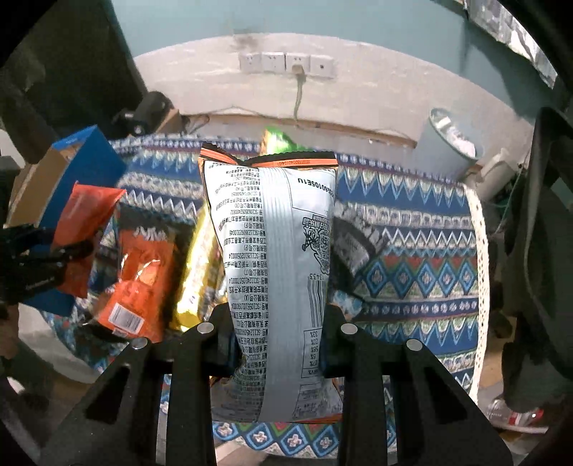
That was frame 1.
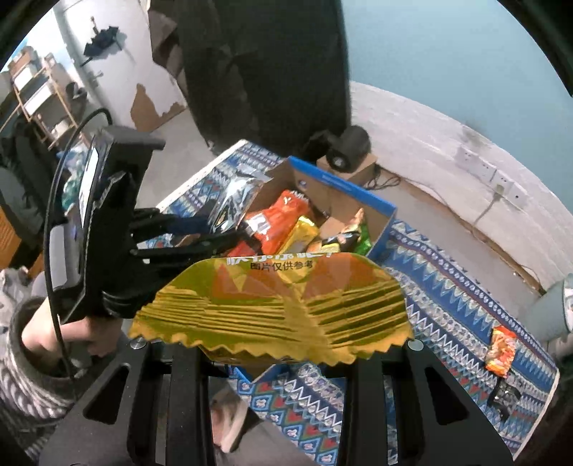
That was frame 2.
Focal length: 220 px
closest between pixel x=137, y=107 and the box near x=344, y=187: box near x=344, y=187
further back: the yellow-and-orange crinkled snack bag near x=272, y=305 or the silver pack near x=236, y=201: silver pack
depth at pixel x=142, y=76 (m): 1.511
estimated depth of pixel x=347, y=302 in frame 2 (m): 0.073
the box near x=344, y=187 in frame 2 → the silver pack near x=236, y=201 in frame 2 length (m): 0.202
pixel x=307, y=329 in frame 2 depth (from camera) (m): 0.068
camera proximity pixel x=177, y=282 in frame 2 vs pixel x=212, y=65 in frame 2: pixel x=177, y=282 in frame 2
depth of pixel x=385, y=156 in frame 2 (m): 0.877
